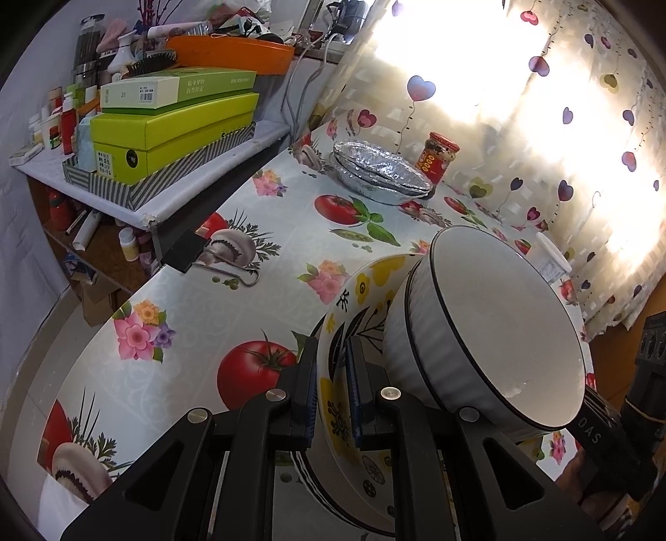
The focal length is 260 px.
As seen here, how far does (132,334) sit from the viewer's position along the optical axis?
14.6cm

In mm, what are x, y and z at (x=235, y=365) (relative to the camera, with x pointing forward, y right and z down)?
(173, -71, 64)

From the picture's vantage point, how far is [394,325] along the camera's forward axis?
11.1cm

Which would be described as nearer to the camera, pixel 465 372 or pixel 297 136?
pixel 465 372

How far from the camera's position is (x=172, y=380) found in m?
0.15

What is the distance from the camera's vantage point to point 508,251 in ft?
0.44

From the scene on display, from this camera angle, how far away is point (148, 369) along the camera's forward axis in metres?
0.14

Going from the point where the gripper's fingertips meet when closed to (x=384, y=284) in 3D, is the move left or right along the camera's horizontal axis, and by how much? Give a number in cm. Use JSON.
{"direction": "right", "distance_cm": 3.3}

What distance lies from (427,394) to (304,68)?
2.271 ft

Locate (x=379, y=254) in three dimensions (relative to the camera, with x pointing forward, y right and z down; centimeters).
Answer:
(31.0, 5.9, -3.1)

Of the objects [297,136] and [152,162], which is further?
[297,136]

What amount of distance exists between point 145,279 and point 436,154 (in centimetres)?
66.7

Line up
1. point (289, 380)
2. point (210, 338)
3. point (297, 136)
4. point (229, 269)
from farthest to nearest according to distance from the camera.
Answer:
1. point (297, 136)
2. point (229, 269)
3. point (210, 338)
4. point (289, 380)

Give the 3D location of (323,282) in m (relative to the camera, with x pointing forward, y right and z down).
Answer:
(0.253, -0.008, 0.003)

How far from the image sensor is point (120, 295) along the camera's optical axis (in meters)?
0.51

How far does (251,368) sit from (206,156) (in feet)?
1.08

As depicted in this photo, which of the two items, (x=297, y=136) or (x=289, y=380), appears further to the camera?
(x=297, y=136)

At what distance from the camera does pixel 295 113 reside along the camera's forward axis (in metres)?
0.56

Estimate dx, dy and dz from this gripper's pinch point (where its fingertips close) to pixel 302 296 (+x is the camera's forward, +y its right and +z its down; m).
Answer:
(0.104, -0.026, -0.019)

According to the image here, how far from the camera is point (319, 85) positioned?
1.630ft

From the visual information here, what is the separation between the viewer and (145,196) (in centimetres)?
24.2

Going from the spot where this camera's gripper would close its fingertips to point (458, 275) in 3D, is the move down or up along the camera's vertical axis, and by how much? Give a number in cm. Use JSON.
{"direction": "up", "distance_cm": 3.6}

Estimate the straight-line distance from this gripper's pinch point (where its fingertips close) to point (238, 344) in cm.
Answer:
9.1

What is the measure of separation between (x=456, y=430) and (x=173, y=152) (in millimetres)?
376

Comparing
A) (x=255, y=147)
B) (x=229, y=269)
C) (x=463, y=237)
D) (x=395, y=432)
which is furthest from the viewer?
(x=255, y=147)

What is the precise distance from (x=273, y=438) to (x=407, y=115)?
25.14 inches

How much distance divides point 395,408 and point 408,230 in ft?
1.11
